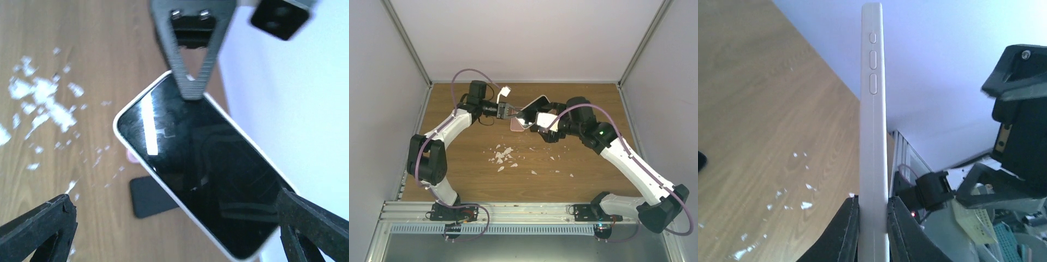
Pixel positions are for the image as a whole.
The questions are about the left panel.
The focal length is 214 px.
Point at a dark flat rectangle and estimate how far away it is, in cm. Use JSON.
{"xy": [153, 197], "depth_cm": 39.5}
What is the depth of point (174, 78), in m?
0.168
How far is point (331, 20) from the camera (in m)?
0.465
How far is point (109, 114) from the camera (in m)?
0.394
